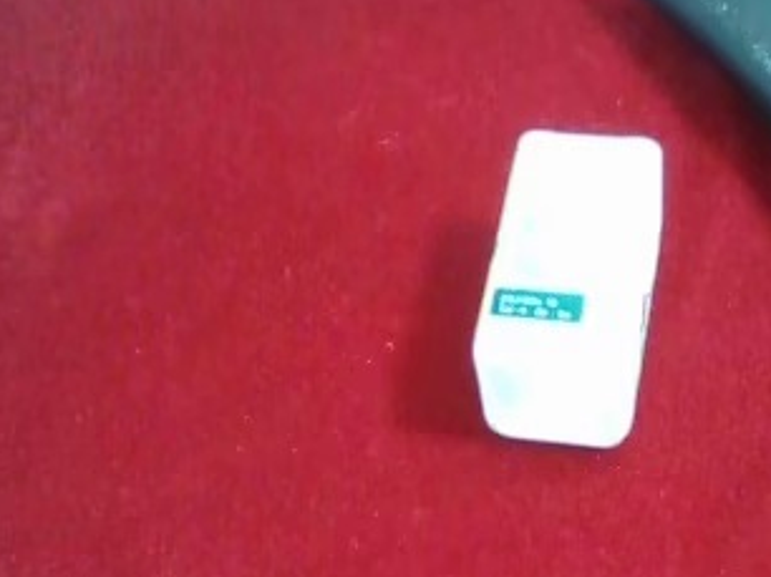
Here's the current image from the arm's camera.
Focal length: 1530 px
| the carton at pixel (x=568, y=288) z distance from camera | 40.1 cm |
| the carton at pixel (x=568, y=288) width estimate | 4.4 cm |
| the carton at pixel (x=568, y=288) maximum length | 8.7 cm |
